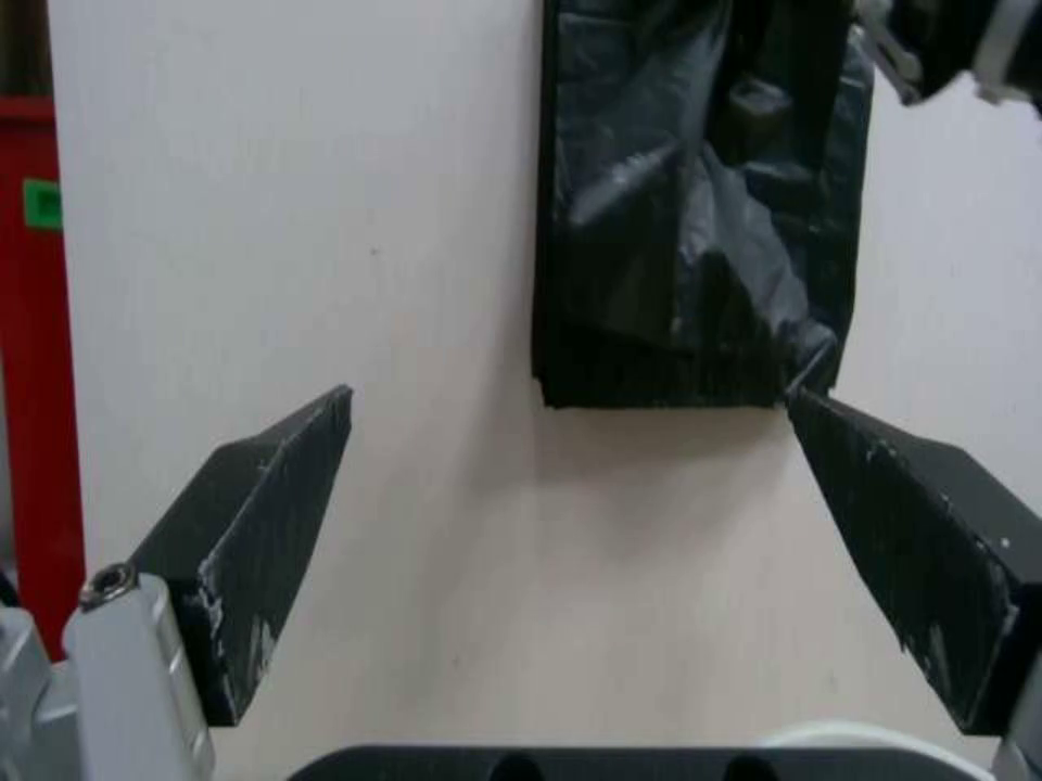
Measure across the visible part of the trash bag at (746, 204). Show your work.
Real span ≈ 30.9 cm
Edge pixels: (540, 197), (860, 209)
Apparent span = √((860 - 540)² + (209 - 197)²) = 320 px
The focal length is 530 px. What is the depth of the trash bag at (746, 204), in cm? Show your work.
Distance = focal length · real span / apparent span = 530 · 30.9 / 320 = 51.2 cm
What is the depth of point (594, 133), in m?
0.456
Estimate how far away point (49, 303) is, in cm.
60.3
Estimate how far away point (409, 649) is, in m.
0.571
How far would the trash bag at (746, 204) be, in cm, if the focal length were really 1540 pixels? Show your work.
Distance = focal length · real span / apparent span = 1540 · 30.9 / 320 = 148.7 cm
